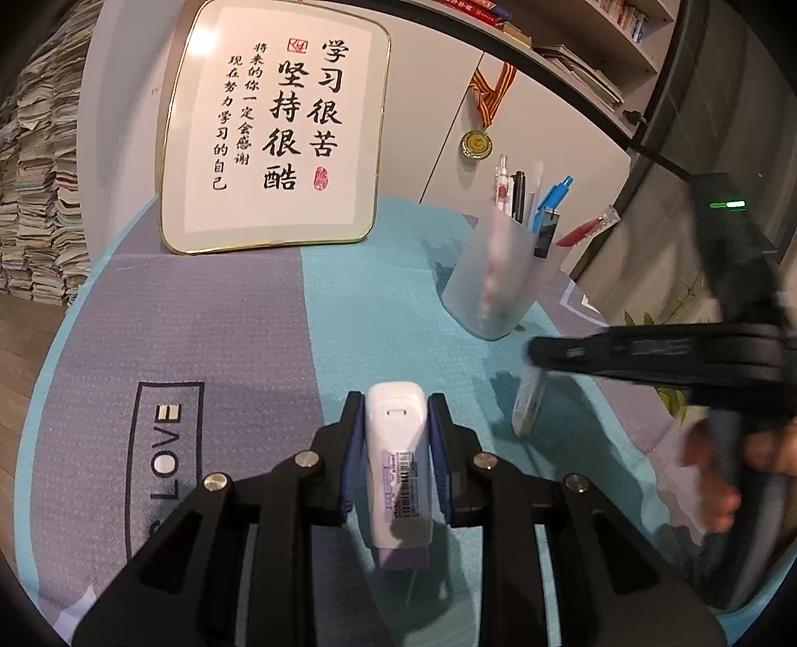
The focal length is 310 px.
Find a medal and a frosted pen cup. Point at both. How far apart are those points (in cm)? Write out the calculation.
Medal: pixel (475, 143), depth: about 51.2 cm
Frosted pen cup: pixel (491, 283), depth: about 21.3 cm
Offset across the image: about 33.8 cm
Depth offset = 51.2 - 21.3 = 29.9 cm
Total distance = sqrt(offset across the image^2 + depth offset^2) = sqrt(33.8^2 + 29.9^2) = 45.1 cm
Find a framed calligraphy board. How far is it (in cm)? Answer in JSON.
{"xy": [274, 134], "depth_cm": 19.4}
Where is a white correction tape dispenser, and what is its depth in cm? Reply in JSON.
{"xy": [397, 463], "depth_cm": 10.4}
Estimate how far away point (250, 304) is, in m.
0.18
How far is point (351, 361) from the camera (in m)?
0.18
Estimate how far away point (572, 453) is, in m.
0.18
